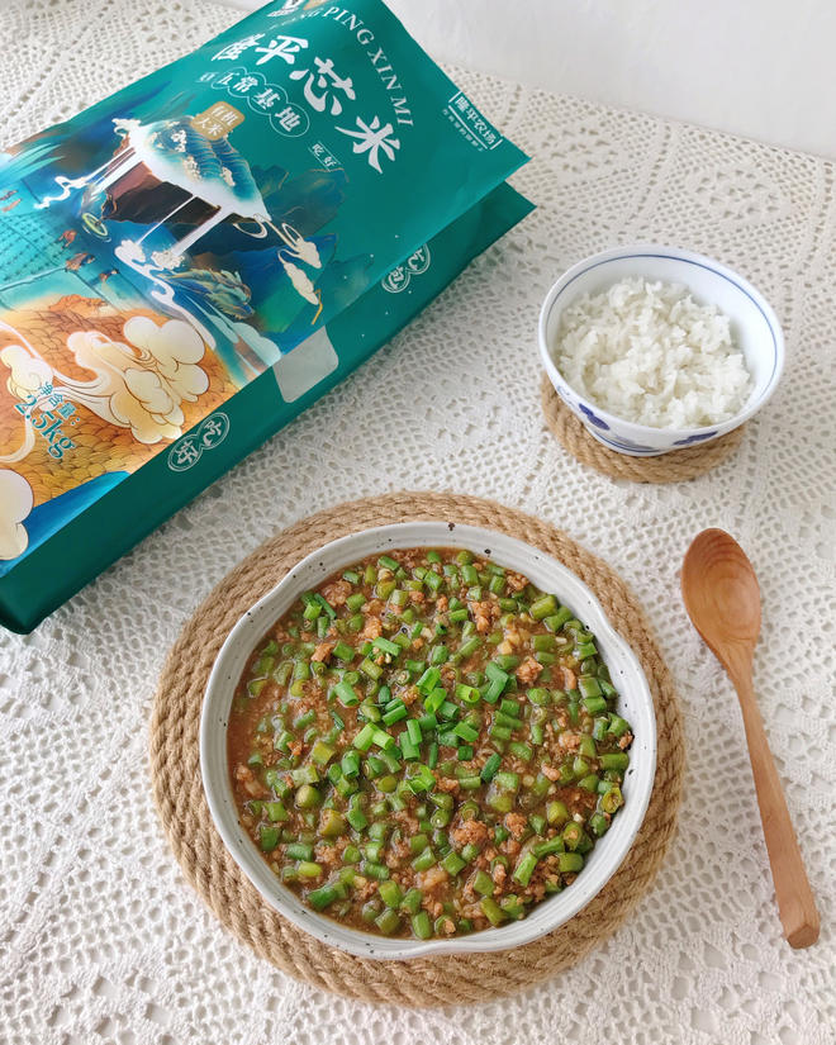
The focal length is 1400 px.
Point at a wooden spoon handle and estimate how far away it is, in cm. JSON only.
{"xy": [779, 830], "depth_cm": 63.0}
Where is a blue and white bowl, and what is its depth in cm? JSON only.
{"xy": [703, 290], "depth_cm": 72.1}
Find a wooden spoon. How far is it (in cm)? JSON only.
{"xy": [735, 651], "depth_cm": 67.1}
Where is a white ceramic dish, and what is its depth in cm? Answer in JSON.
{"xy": [542, 579], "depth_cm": 65.1}
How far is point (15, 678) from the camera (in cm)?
67.4
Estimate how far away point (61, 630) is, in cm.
68.4
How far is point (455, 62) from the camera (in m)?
0.837
